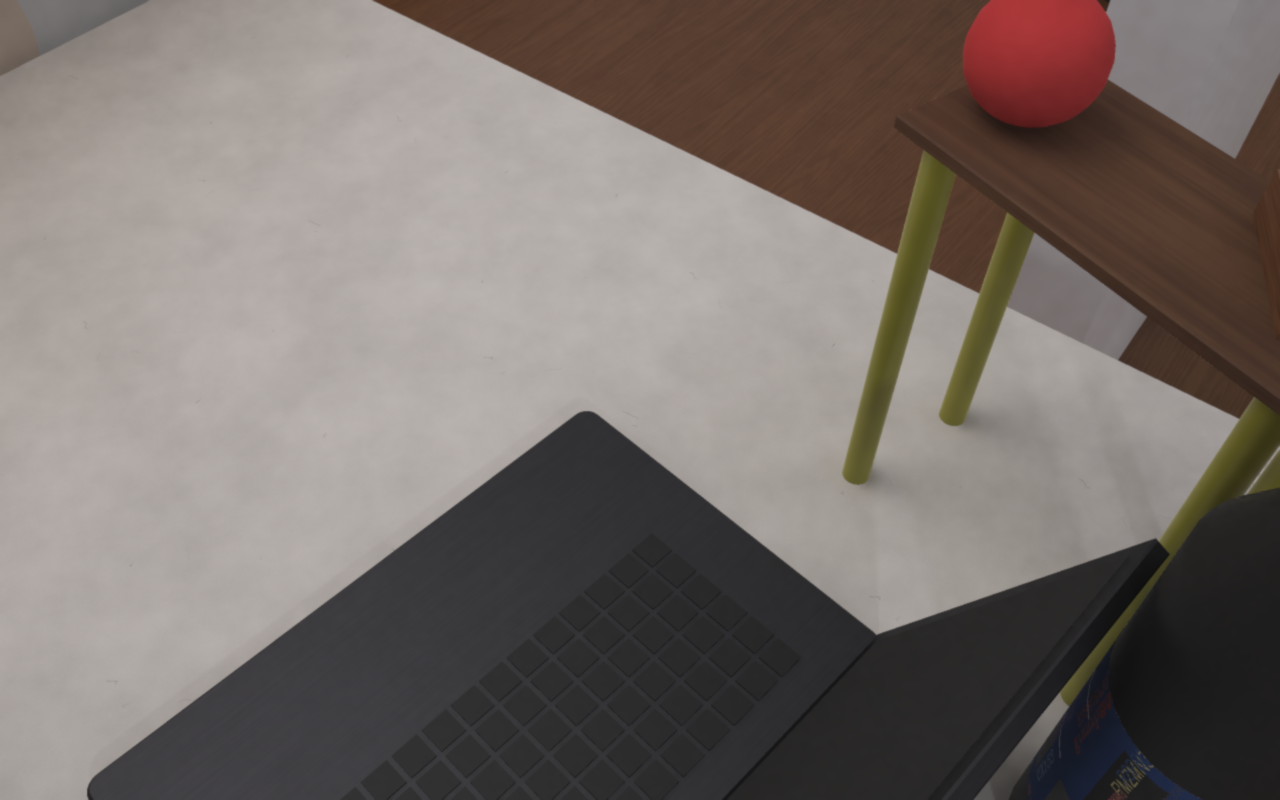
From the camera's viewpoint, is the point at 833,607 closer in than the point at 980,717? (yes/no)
No.
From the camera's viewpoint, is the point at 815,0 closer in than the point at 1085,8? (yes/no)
No.
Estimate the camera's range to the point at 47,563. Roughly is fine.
Approx. 652 millimetres.
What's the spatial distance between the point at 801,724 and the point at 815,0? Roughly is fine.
Approx. 2222 millimetres.
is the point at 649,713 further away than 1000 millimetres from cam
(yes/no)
No.
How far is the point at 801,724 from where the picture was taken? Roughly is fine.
Approx. 569 millimetres.
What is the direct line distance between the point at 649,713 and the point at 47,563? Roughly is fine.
Approx. 357 millimetres.
